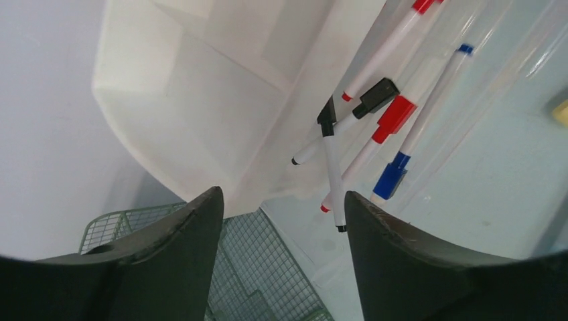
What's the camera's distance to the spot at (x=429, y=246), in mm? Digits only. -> 75
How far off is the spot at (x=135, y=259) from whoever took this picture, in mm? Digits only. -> 66
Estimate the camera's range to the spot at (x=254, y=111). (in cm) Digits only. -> 19.9
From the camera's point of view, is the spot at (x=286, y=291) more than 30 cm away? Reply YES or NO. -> YES.
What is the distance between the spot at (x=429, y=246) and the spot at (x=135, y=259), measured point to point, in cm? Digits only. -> 7.2
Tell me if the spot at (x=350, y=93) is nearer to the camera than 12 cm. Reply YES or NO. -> NO.
